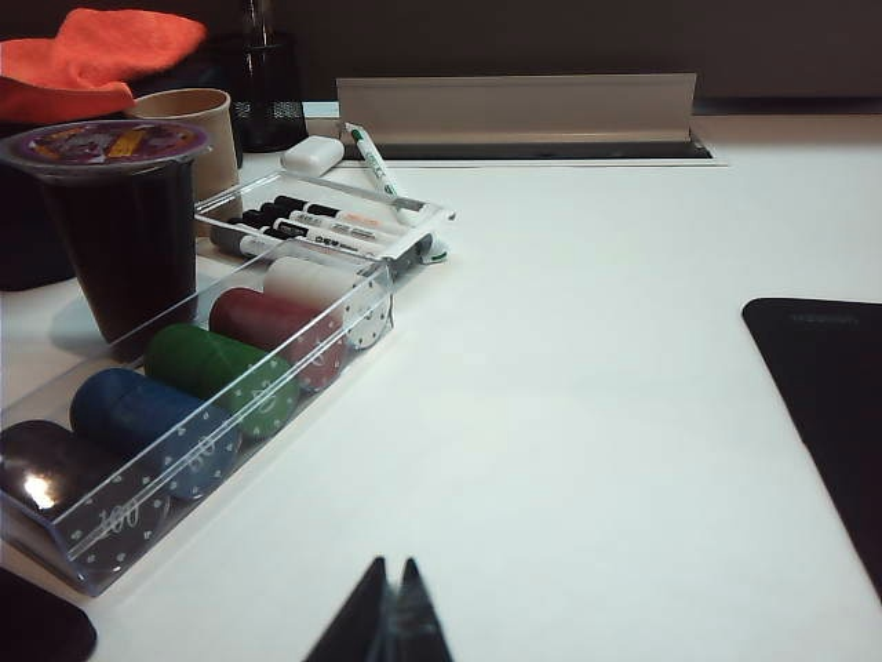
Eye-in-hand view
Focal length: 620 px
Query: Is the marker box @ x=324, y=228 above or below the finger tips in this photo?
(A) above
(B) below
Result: (A) above
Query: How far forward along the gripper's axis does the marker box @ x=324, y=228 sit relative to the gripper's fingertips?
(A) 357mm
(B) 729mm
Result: (A) 357mm
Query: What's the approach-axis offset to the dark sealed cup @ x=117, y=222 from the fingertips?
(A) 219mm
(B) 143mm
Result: (A) 219mm
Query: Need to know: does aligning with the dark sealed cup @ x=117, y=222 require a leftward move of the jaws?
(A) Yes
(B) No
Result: (A) Yes
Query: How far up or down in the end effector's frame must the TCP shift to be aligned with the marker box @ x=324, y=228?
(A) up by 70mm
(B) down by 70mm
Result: (B) down by 70mm
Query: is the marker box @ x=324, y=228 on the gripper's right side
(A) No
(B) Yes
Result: (A) No
